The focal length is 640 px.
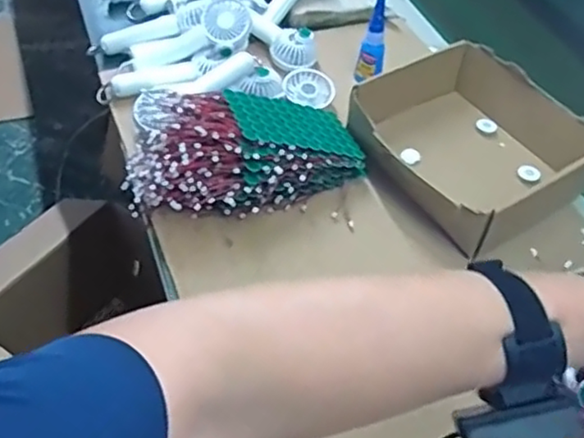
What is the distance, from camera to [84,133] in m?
1.342

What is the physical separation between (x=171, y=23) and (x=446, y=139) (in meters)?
0.357

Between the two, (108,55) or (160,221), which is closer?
(160,221)

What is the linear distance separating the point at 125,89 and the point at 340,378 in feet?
1.649

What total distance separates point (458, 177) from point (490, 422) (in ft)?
1.170

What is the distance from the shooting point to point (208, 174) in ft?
1.922

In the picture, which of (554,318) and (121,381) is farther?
(554,318)

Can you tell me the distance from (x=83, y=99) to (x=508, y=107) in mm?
1406

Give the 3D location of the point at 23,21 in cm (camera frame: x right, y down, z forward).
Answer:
(-85.9, -63.2, 205.2)

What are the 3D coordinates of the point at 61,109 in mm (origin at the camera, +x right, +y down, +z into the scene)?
(-646, -307, 1804)

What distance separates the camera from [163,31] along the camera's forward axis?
0.764 m

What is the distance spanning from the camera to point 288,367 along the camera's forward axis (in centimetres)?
30.7

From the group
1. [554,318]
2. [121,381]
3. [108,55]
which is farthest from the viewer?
[108,55]

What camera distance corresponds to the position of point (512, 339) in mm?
347

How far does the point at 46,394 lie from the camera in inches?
10.20

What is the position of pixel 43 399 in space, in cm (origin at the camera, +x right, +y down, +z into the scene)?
(-9.7, 7.0, 25.8)

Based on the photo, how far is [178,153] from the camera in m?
0.583

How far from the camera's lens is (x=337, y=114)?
0.730m

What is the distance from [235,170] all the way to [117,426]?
0.355 m

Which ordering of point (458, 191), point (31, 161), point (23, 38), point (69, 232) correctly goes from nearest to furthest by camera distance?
point (458, 191)
point (69, 232)
point (31, 161)
point (23, 38)

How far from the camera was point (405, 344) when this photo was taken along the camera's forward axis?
1.060 ft

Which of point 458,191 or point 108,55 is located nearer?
point 458,191

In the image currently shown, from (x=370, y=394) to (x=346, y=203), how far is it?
336 mm
